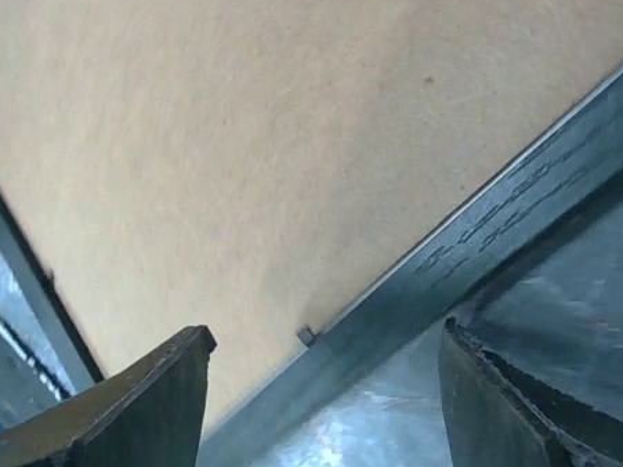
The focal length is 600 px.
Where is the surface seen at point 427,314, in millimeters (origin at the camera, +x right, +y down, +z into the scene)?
(31, 21, 156)

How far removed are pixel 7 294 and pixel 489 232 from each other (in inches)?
9.53

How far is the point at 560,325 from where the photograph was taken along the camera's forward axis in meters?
0.136

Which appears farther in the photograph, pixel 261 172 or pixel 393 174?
pixel 261 172

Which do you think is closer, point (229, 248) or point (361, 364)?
point (361, 364)

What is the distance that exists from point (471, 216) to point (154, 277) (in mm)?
123

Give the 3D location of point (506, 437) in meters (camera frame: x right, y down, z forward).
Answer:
(0.030, 0.032, 0.090)

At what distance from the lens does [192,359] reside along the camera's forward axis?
128mm

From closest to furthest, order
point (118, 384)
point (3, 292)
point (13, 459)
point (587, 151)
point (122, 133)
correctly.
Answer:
point (13, 459)
point (118, 384)
point (587, 151)
point (122, 133)
point (3, 292)

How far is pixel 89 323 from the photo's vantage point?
9.87 inches

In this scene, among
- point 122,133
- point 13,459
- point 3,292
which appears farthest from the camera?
point 3,292

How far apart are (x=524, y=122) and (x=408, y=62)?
3.2 centimetres

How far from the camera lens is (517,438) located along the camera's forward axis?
0.280ft

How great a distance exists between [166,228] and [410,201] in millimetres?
95

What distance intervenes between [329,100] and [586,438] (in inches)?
4.34

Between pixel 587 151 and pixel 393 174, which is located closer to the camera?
pixel 587 151

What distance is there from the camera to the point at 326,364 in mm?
178

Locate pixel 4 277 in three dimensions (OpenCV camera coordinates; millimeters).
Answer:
(-147, 21, 289)

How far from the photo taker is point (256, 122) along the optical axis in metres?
0.178

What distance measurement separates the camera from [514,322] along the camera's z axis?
0.142 metres

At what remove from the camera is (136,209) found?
0.220 metres

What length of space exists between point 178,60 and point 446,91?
3.69 inches

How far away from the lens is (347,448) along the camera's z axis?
0.178 metres
